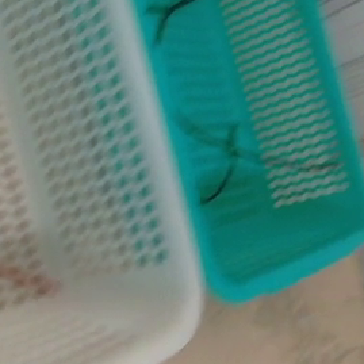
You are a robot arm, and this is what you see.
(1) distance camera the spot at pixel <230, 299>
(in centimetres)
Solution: About 34.3 centimetres
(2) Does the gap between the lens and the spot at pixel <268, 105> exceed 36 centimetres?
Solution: Yes
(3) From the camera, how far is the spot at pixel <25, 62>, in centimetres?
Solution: About 36.7 centimetres
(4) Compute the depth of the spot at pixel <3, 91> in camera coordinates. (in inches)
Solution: About 14.6 inches
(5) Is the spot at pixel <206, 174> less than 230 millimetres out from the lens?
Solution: No
